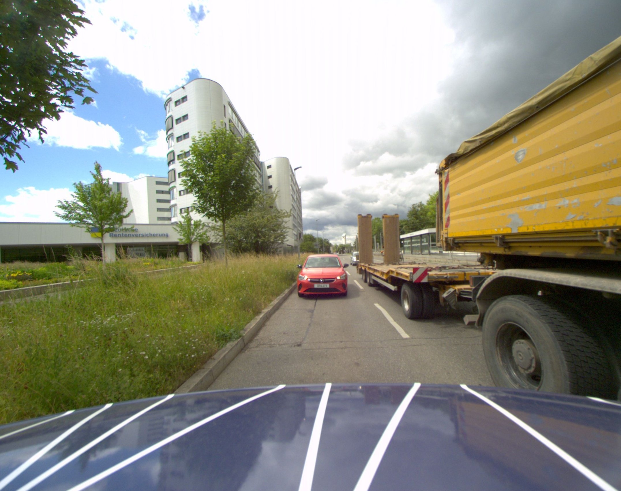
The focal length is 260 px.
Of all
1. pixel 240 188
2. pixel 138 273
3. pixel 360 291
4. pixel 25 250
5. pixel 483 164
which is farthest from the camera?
pixel 25 250

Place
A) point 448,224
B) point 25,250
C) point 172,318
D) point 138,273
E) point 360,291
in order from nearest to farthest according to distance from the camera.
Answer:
point 448,224 → point 172,318 → point 138,273 → point 360,291 → point 25,250

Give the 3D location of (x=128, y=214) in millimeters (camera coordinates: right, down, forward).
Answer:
(-11571, -1970, 17873)

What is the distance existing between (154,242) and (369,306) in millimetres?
37071

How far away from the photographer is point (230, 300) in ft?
20.7

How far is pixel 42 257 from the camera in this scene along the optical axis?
166ft

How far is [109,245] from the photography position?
35.5 meters

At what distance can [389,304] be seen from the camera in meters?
7.82

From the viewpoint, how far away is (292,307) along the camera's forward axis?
8051 mm

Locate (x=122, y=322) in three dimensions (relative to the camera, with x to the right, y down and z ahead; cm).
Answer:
(-357, 147, 526)

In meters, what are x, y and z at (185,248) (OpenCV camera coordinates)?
(-18.19, 0.53, 40.32)

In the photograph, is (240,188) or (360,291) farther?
(240,188)

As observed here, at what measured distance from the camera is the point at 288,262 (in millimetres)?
15907

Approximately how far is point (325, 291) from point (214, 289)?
3.32 m

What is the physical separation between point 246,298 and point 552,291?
6.18m

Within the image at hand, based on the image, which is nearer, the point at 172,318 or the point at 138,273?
the point at 172,318

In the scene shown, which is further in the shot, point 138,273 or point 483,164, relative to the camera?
point 138,273

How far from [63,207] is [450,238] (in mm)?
20176

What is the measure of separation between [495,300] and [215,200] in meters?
10.3

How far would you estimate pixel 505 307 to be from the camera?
263 centimetres

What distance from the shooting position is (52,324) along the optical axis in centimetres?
495

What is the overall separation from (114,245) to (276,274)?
1343 inches

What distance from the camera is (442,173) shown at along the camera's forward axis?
3326 millimetres
